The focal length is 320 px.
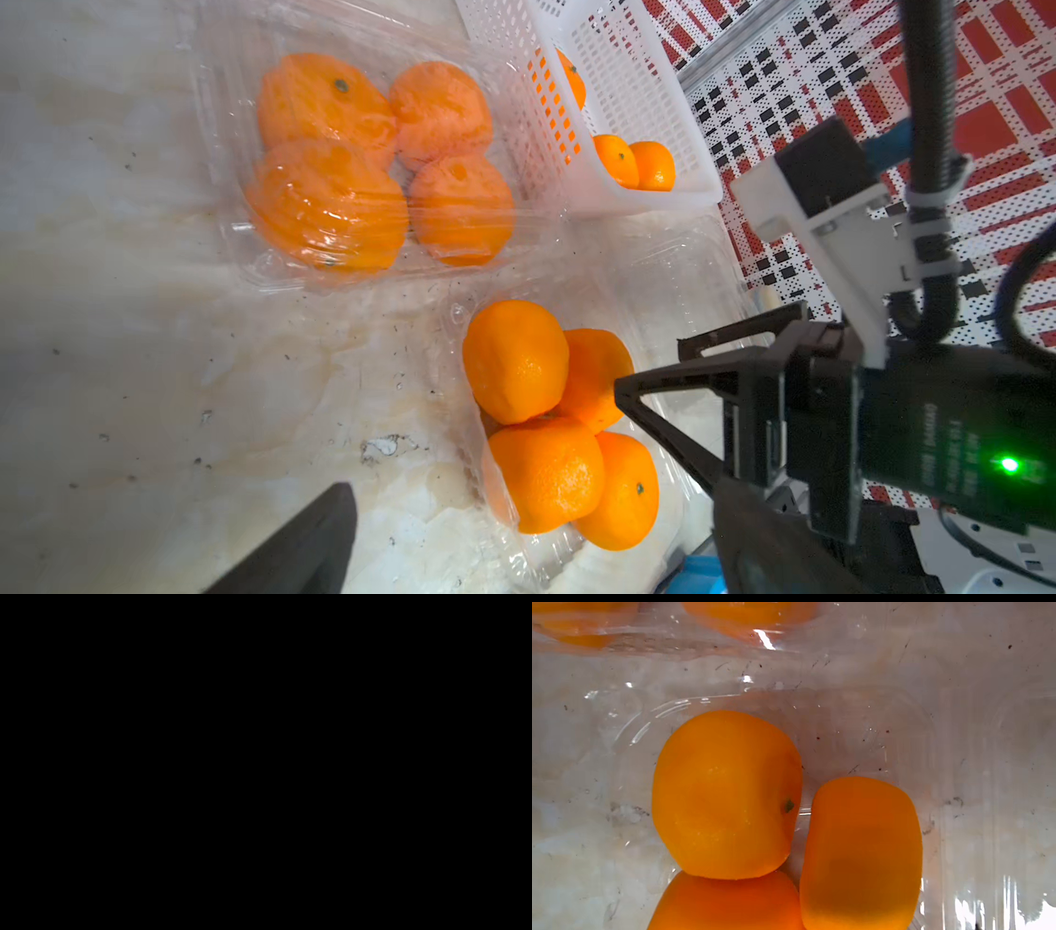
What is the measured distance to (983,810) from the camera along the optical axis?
186 mm

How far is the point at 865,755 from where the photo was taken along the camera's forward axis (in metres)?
0.194

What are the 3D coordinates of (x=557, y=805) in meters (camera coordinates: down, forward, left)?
(0.024, 0.220, 0.147)

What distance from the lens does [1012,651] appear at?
18.0 centimetres

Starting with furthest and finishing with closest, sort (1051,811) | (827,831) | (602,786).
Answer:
(602,786)
(1051,811)
(827,831)

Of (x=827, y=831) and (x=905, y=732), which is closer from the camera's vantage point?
(x=827, y=831)

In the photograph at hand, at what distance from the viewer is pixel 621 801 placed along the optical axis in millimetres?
215

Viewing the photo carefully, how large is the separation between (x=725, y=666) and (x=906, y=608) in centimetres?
11.4

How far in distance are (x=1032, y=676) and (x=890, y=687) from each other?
87 millimetres

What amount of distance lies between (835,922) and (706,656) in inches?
6.27

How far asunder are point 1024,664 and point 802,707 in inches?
5.43

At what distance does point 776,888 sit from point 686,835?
5.3 centimetres

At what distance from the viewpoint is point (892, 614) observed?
7.40 inches

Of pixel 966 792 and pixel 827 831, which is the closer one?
pixel 827 831

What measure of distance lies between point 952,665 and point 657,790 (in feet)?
0.567

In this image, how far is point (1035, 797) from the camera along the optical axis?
0.181 meters

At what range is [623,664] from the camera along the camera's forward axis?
211 millimetres

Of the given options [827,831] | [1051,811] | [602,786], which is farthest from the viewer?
[602,786]

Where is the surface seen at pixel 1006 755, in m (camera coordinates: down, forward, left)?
(-0.006, 0.182, -0.133)

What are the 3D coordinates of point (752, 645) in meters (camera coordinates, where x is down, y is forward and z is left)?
(-0.068, 0.200, 0.023)

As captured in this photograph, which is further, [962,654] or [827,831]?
[962,654]

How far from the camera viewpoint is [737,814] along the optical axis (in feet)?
0.445

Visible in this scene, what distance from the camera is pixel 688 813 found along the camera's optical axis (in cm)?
13.7
